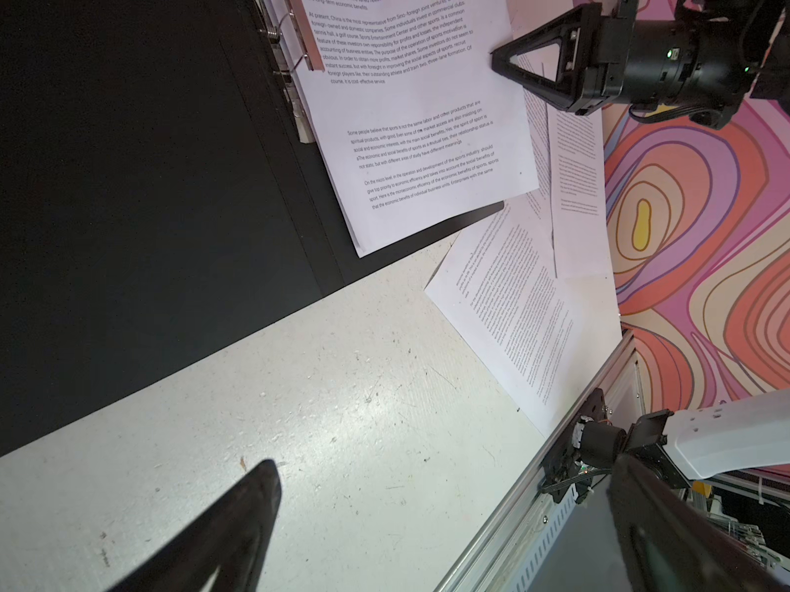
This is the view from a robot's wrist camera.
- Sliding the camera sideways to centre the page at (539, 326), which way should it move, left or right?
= right
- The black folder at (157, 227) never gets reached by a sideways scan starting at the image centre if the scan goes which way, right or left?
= right
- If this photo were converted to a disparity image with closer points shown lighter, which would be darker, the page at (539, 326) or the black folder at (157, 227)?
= the page
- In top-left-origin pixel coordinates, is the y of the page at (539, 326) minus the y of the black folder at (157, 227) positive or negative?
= positive
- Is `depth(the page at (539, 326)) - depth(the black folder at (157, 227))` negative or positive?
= positive
